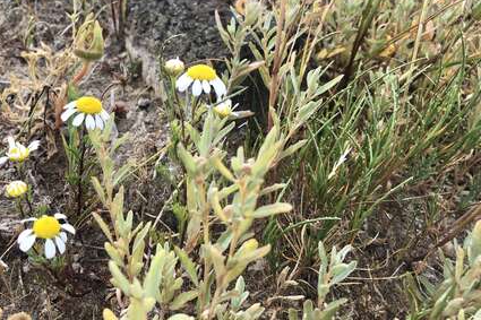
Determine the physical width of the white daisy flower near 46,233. About 1.0 inches.
